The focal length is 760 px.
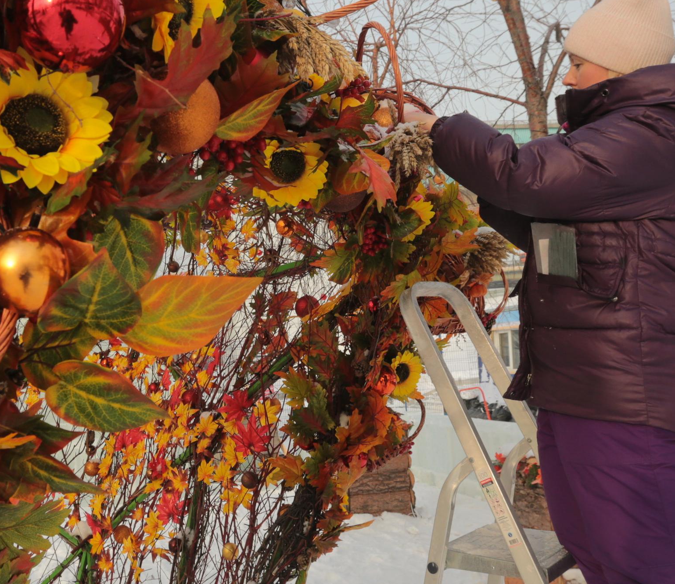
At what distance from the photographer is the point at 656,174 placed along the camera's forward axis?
1437 mm

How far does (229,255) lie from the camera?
2.24 meters

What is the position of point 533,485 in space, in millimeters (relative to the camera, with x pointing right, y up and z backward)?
(1377, -1347, -5243)

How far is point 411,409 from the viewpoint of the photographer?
12002 millimetres

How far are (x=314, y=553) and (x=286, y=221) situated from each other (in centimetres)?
84

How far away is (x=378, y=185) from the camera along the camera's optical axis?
3.92ft

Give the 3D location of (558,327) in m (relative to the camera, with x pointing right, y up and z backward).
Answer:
(0.45, -0.07, -1.50)

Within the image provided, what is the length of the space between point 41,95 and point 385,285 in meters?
1.19

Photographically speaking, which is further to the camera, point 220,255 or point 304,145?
point 220,255

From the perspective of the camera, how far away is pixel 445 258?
185cm

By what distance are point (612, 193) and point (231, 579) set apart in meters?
1.41

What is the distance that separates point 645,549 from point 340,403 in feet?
2.51

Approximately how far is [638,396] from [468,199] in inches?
25.2

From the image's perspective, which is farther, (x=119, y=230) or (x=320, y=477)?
(x=320, y=477)

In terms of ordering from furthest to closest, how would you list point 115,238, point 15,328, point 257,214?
point 257,214 → point 115,238 → point 15,328

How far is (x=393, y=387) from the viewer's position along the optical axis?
185 centimetres

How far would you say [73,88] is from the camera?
71 cm

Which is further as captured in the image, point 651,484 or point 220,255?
point 220,255

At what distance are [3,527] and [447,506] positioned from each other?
1.26 metres

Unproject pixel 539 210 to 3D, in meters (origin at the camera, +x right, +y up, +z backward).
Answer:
(0.39, 0.16, -1.45)

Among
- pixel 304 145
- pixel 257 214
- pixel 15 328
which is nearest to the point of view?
pixel 15 328

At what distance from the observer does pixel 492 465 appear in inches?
61.0

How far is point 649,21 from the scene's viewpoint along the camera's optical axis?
159 centimetres
